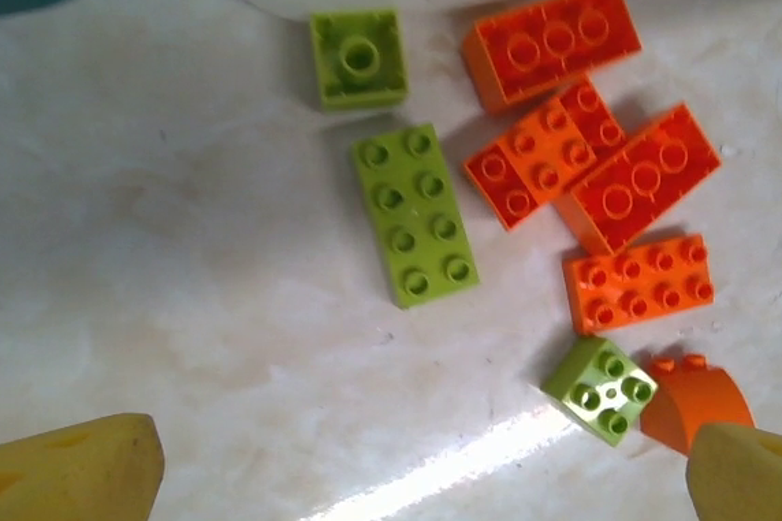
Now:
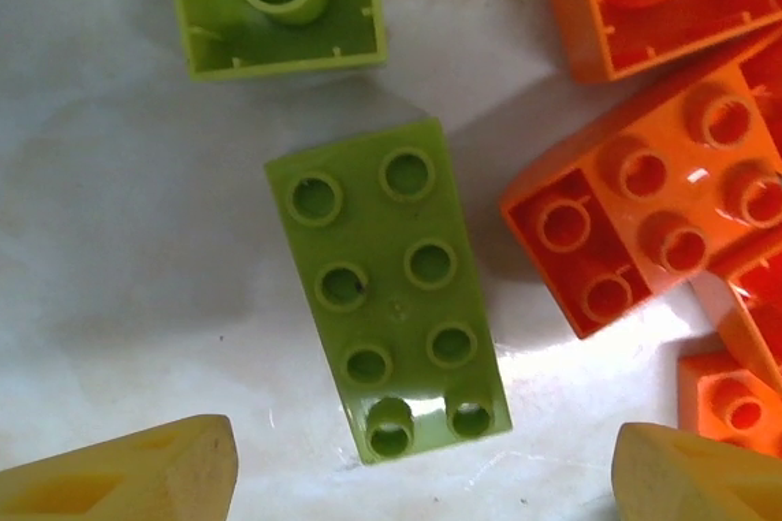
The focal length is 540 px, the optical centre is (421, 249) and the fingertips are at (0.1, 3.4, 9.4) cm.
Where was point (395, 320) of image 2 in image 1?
[417, 216]
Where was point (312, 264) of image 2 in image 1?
[376, 187]
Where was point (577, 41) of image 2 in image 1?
[488, 92]
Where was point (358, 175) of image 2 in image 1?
[398, 144]
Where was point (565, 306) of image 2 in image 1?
[498, 211]
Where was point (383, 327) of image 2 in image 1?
[412, 220]
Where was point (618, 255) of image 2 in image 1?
[519, 184]
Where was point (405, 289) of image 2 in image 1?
[422, 199]
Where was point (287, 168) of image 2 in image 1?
[364, 142]
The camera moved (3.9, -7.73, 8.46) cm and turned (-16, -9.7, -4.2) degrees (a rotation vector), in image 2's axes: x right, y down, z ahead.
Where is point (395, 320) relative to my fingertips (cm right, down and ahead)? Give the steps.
In image 1: (417, 216)
Lens distortion: small
Without the rotation = (417, 216) rotated by (16, 9.7, 4.2) degrees = (521, 59)
Parallax in y = 59 - 320 = -261 px
Pixels from centre = 59 - 249 = -190 px
Depth = (focal length * move down - pixels from centre * move ahead) / parallax = (540 * (-7.73) - (-190) * 8.46) / (-261) = (-4174.2 - (-1607.4)) / (-261) = -2566.8 / (-261) = 9.8 cm
Right of the camera = (x - centre x) * depth / focal length = (395 - 421) * 9.8 / 540 = -0.5 cm
Down from the camera = (y - centre y) * depth / focal length = (320 - 249) * 9.8 / 540 = 1.3 cm
From the fingertips = (right, down, depth) - fingertips = (-0.5, 1.3, 9.8) - (0.1, 3.4, 9.4) = (-0.6, -2.1, 0.4) cm
Is that point where the fingertips would close? maybe
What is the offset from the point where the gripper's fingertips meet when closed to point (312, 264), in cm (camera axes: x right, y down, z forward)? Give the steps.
In image 1: (376, 187)
Lens distortion: small
Without the rotation = (376, 187) rotated by (16, 9.7, 4.2) degrees = (479, 24)
Parallax in y = 24 - 264 = -240 px
Pixels from centre = 24 - 249 = -225 px
Depth = (focal length * move down - pixels from centre * move ahead) / parallax = (540 * (-7.73) - (-225) * 8.46) / (-240) = (-4174.2 - (-1903.5)) / (-240) = -2270.7 / (-240) = 9.5 cm
Right of the camera = (x - centre x) * depth / focal length = (312 - 421) * 9.5 / 540 = -1.9 cm
Down from the camera = (y - centre y) * depth / focal length = (264 - 249) * 9.5 / 540 = 0.3 cm
From the fingertips = (right, down, depth) - fingertips = (-1.9, 0.3, 9.5) - (0.1, 3.4, 9.4) = (-2.0, -3.1, 0.1) cm
Is that point where the fingertips would close? no
